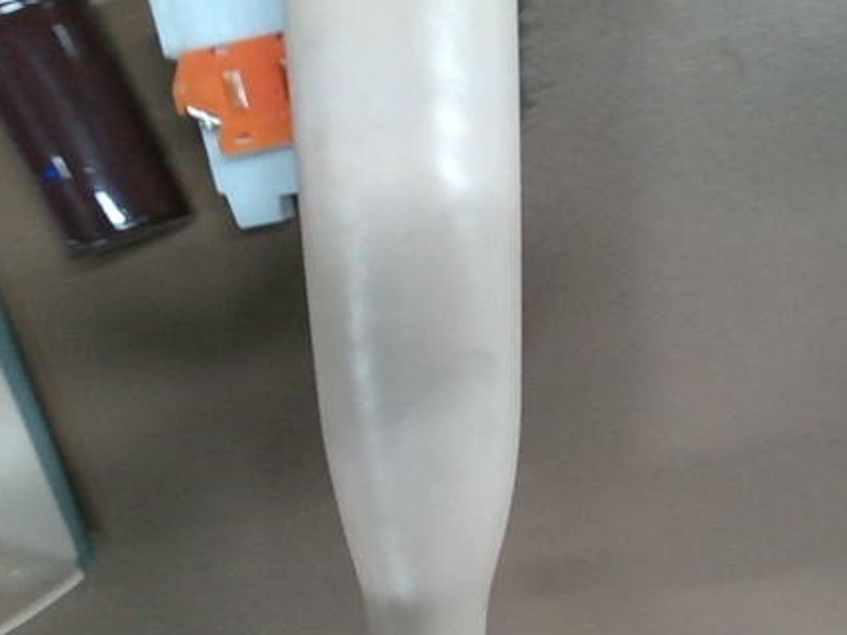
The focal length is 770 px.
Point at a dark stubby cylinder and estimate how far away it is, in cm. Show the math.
Pixel: (38, 52)
Edges: (13, 140), (126, 84)
Size in the image = sqrt((126 - 13)^2 + (140 - 84)^2) = 126 px
Real size: about 2.8 cm
Distance from the camera = focal length * real size / size in the image = 770 * 2.8 / 126 = 17.1 cm
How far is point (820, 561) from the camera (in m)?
0.208
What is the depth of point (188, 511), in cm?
21.8
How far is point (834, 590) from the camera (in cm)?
21.1
